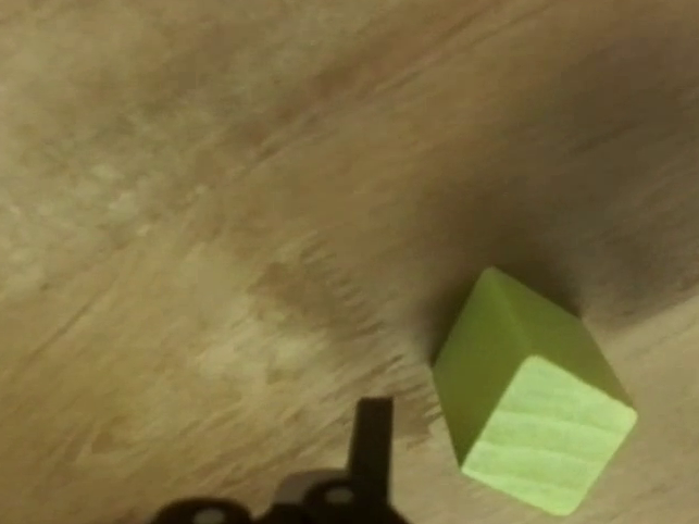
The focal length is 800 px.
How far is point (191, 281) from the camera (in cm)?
16.0
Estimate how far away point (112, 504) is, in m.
0.19
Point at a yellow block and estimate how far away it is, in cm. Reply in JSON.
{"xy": [549, 436], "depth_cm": 14.8}
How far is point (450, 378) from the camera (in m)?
0.17
